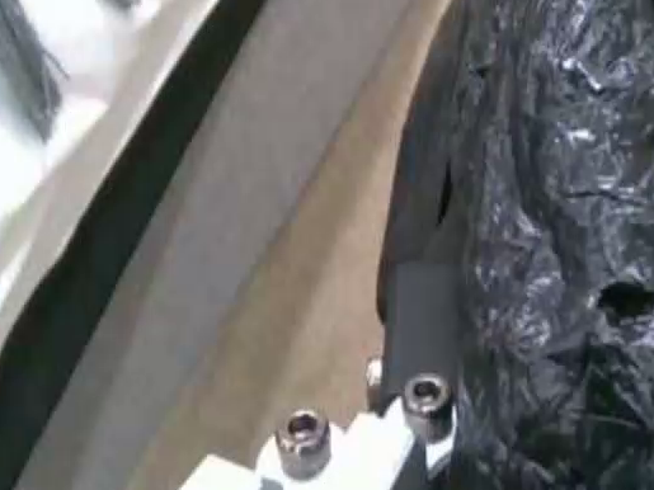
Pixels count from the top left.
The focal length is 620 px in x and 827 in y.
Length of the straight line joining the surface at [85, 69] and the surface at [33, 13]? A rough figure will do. 4cm
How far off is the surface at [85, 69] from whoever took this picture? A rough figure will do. 34cm
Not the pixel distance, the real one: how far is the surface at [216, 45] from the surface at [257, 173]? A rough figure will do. 13cm
